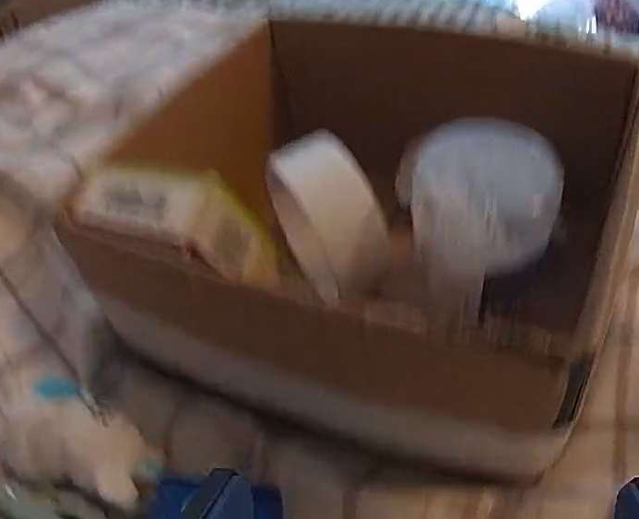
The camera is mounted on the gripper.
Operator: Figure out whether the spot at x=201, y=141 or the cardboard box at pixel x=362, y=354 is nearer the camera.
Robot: the cardboard box at pixel x=362, y=354
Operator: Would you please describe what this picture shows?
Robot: A blurry view of an open brown cardboard box holding a roll that looks like tape, a translucent whitish round item and a small yellow and white package, with parts of a blue gripper at the bottom edge.
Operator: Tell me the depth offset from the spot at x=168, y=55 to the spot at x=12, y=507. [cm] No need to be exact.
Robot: approx. -29 centimeters
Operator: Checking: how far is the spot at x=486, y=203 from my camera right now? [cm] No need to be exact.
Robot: approx. 21 centimeters
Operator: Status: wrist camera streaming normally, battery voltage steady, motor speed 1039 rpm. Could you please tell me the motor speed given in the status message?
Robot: 1039 rpm
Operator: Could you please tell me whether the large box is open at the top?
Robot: Yes, it is open.
